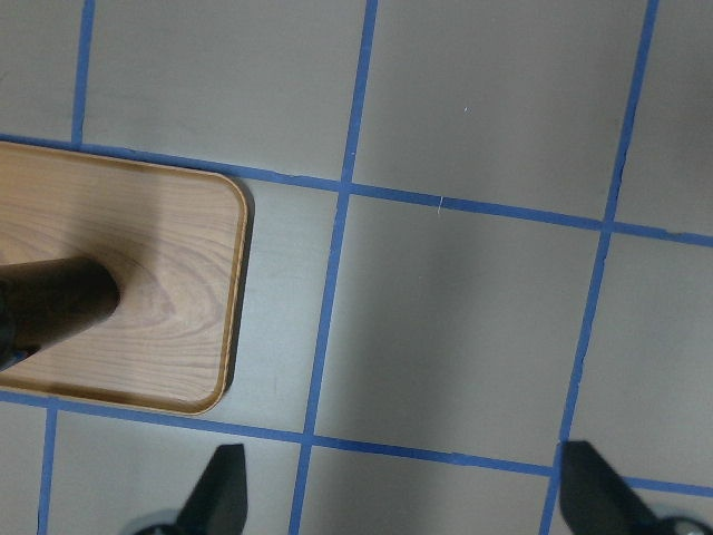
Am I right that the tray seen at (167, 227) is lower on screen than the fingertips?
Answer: no
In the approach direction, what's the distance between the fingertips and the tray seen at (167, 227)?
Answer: 31 cm
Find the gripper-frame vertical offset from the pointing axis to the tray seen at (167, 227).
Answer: up 6 cm
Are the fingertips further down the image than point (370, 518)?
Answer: no
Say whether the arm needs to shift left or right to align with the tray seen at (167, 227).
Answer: left
